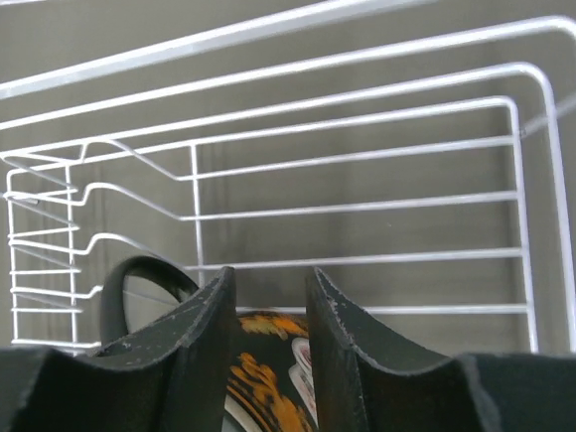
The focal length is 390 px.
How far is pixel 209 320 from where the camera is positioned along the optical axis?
93 mm

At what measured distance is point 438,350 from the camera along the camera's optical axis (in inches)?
8.99

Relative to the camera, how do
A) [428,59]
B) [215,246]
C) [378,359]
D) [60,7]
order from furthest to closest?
1. [60,7]
2. [215,246]
3. [428,59]
4. [378,359]

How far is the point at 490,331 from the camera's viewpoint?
0.221 meters

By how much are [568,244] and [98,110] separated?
32.7cm

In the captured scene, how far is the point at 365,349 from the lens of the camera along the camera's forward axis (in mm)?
75

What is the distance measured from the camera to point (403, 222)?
0.235 metres

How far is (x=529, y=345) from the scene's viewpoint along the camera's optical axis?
0.215 meters

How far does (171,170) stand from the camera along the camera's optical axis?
0.281 m

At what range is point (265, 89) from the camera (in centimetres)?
26.1

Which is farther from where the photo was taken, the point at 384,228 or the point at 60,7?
the point at 60,7

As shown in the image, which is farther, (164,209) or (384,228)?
(164,209)

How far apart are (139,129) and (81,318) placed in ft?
0.512

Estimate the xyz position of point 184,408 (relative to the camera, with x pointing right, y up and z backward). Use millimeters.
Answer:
(-18, -34, -67)

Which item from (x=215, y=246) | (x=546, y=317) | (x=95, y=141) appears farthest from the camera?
(x=95, y=141)

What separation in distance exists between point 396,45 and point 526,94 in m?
0.079

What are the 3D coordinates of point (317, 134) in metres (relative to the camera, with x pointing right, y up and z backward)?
(0.019, 0.052, -0.251)

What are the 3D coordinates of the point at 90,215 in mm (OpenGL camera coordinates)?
(-155, 1, -300)

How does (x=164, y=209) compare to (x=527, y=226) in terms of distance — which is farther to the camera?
(x=164, y=209)

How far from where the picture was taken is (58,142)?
0.310 m

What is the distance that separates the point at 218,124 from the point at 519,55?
187mm

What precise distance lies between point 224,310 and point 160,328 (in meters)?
0.031

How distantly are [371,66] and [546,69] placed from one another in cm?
9.5
